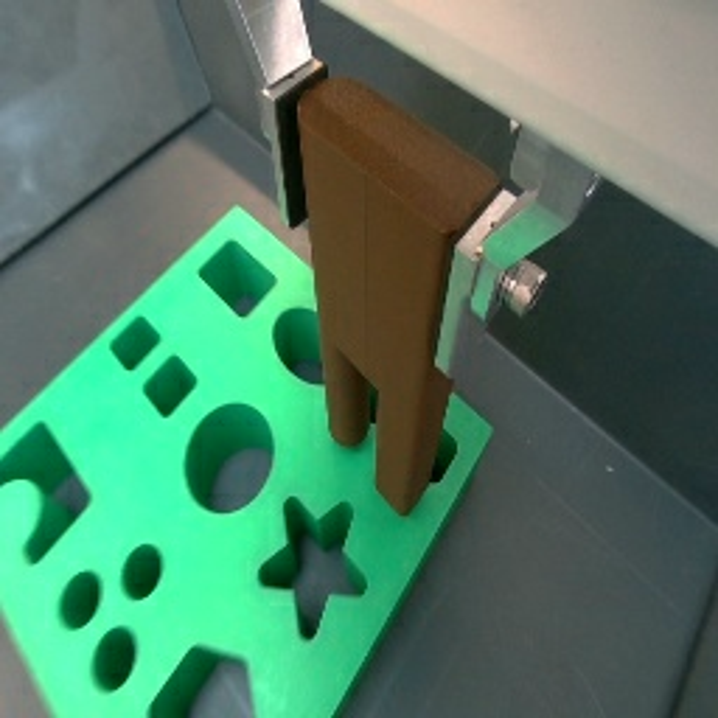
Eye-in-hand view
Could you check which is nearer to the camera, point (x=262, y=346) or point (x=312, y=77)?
point (x=312, y=77)
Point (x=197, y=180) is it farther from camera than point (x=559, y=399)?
yes
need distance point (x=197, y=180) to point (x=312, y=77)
33.1 centimeters
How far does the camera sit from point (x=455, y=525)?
28.7 centimeters
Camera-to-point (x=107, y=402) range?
27.4 centimeters
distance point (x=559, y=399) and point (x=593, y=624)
11.6 centimeters
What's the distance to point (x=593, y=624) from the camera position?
26.0 centimeters
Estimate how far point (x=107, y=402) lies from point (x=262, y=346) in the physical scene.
9.9 centimeters
